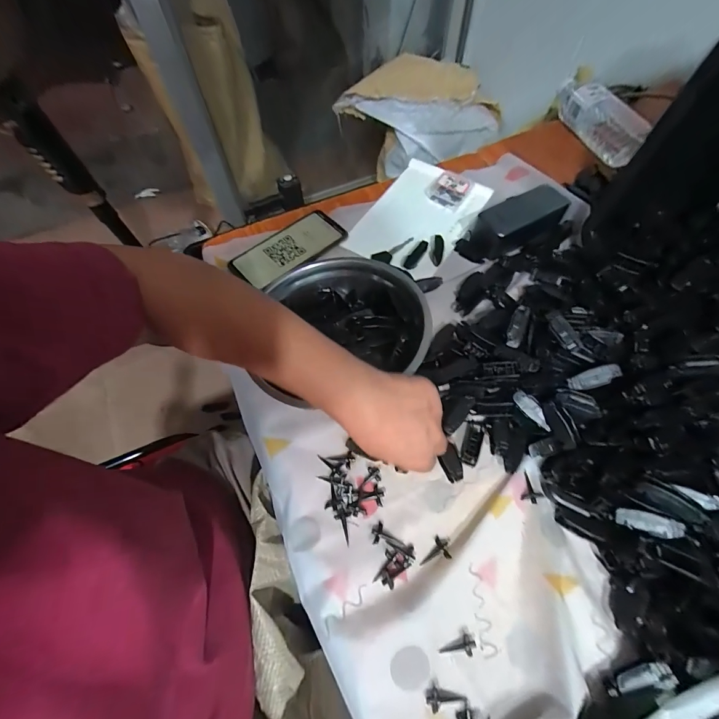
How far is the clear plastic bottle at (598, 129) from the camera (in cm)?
59.7
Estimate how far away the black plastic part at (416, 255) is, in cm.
49.3
